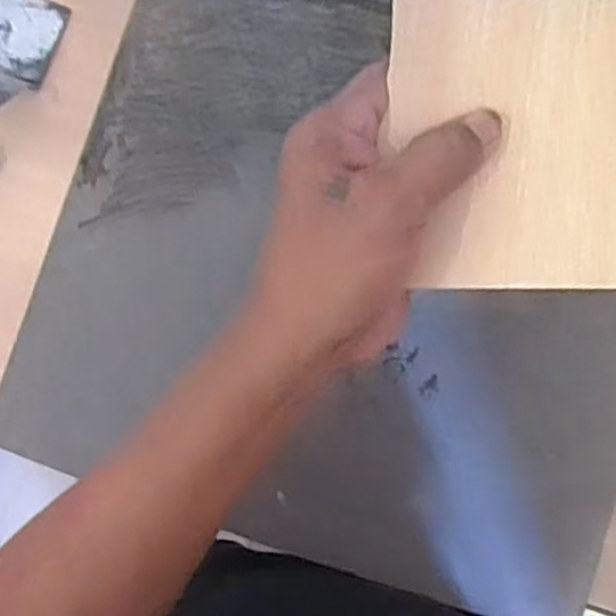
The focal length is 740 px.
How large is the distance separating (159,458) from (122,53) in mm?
438

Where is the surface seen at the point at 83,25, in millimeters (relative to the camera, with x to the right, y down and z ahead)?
(-192, -236, 637)

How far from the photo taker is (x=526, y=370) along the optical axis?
57.7cm

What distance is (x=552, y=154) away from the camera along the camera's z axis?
1.098 ft

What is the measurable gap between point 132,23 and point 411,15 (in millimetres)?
384

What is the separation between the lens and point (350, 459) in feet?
1.742

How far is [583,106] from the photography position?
33.6cm

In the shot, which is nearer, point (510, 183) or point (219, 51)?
point (510, 183)

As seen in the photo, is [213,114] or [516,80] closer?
[516,80]

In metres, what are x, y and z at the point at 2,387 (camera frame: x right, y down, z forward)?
(-0.247, 0.063, 0.567)

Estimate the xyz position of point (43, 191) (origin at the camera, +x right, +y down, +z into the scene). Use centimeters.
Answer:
(-22.4, -9.8, 61.3)

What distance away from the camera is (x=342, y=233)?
0.298 metres

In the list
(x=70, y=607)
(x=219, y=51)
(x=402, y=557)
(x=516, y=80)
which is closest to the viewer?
(x=70, y=607)

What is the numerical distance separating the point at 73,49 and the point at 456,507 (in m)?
0.481

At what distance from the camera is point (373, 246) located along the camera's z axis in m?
0.296

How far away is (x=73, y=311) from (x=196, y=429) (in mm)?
291

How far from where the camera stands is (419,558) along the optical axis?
0.535m

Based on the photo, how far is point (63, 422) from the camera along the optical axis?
527 millimetres

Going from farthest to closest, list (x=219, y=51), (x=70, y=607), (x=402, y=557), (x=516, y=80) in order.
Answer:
1. (x=219, y=51)
2. (x=402, y=557)
3. (x=516, y=80)
4. (x=70, y=607)

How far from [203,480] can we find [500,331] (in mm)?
312

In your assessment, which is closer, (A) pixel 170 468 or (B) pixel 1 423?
(A) pixel 170 468

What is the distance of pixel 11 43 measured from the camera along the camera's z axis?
623mm

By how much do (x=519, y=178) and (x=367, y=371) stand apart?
0.227 meters
